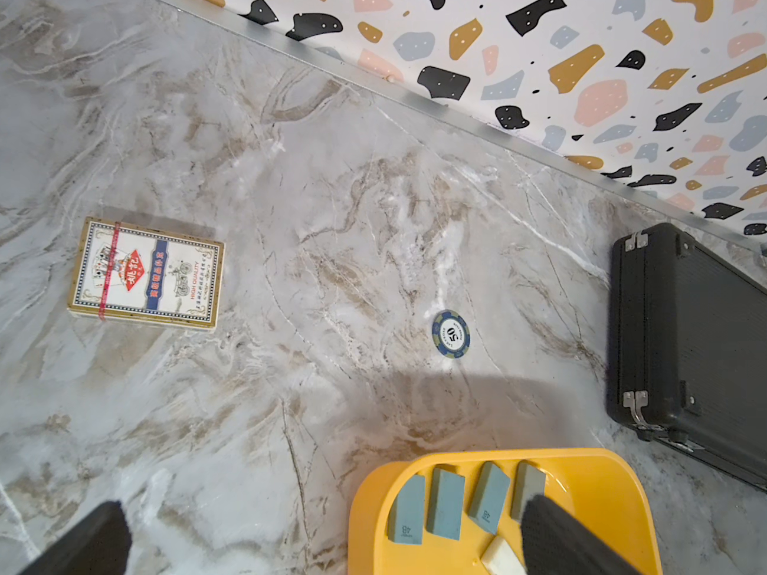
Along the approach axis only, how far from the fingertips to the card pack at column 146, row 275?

Approx. 17.4 centimetres.

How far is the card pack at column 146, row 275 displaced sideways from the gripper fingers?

11.7 centimetres to the left, roughly.

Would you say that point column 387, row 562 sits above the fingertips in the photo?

No.

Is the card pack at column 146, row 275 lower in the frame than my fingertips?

No.

